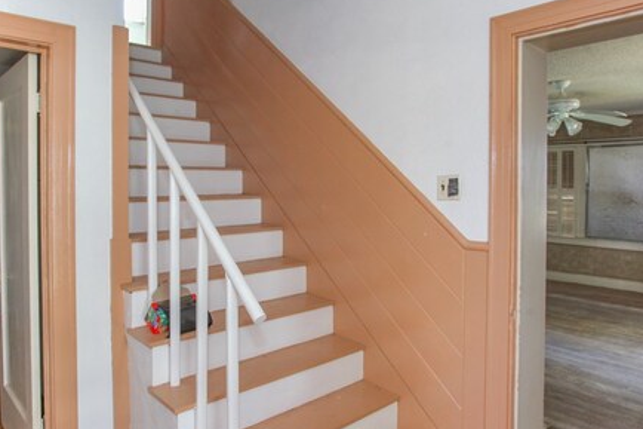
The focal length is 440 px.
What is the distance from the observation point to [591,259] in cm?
673

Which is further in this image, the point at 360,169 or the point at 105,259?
the point at 360,169

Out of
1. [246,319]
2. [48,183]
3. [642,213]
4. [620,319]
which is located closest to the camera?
[48,183]

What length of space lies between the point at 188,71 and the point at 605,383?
158 inches

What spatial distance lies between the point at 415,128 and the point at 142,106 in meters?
1.29

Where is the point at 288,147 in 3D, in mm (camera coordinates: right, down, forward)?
(-213, -417, 2731)

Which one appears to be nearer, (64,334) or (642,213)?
(64,334)

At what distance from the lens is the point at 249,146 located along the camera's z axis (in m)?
3.02

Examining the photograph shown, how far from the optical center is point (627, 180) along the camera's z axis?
6.49m

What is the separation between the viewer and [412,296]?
2135 mm

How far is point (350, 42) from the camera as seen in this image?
2358mm

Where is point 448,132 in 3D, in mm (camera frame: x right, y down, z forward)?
(548, -359, 1968)

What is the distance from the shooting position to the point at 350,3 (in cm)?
234

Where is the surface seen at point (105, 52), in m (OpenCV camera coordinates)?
(-0.97, -0.73, 1.91)

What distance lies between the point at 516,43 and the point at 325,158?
1096mm

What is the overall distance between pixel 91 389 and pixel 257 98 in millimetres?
1945

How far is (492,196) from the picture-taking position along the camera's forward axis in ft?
6.02

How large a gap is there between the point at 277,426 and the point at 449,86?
164 cm

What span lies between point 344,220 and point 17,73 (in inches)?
69.1

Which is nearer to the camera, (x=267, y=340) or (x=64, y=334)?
(x=64, y=334)

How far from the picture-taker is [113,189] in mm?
1951

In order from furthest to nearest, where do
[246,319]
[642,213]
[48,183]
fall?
[642,213]
[246,319]
[48,183]

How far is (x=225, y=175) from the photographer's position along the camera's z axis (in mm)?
3012
